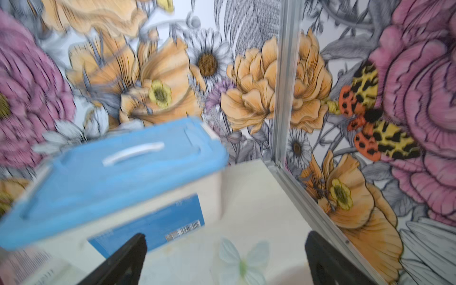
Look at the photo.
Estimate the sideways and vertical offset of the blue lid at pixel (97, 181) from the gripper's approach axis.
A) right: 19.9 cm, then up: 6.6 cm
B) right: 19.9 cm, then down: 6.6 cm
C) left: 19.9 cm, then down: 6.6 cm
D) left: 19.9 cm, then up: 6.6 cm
C)
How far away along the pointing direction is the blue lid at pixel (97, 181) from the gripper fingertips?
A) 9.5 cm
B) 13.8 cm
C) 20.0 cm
B)
